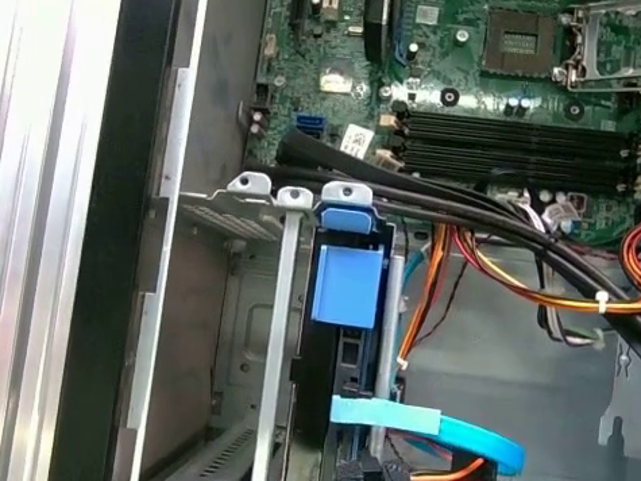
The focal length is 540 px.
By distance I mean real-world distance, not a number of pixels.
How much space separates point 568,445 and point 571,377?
0.135ft

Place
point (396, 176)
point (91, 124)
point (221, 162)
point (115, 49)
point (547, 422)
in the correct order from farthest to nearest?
point (91, 124) > point (547, 422) > point (221, 162) > point (396, 176) > point (115, 49)

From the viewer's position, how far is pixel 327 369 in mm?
181

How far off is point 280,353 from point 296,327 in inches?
0.43

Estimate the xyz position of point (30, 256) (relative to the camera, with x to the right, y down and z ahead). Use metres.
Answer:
(-0.196, 0.011, 0.365)

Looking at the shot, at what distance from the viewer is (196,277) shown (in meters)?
0.281

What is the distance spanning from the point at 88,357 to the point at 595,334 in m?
0.252

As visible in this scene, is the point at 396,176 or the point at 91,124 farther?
the point at 91,124

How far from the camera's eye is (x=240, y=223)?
26.1 cm

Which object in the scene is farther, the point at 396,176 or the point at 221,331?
the point at 221,331

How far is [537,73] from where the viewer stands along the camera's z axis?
32.3 cm

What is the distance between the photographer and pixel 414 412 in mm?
167

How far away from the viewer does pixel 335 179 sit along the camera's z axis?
0.258 m

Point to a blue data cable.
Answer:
[428,422]

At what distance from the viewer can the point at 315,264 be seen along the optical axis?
18.7 centimetres

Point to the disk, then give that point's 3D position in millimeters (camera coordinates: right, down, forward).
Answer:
(347, 295), at (9, 19, 181)

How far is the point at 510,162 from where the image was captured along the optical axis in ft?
1.033

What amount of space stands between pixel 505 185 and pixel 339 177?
116mm

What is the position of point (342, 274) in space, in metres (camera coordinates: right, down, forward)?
(0.007, 0.012, 0.182)
